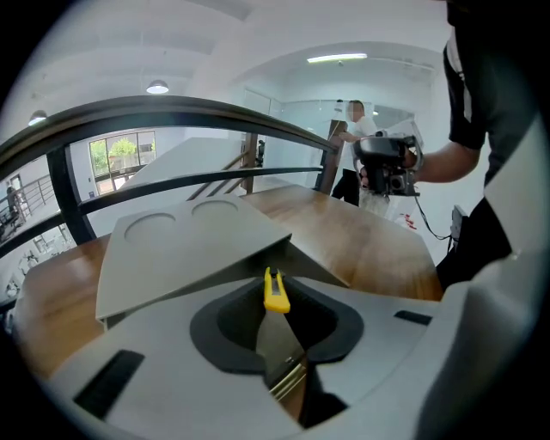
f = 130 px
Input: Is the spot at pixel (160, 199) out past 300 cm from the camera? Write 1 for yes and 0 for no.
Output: 0
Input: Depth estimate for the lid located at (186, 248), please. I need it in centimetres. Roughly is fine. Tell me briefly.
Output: Around 14 cm.
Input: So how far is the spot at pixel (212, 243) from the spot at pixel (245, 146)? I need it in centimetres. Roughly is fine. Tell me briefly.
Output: Just about 227 cm.
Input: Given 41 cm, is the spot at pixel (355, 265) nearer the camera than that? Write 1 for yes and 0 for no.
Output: 1
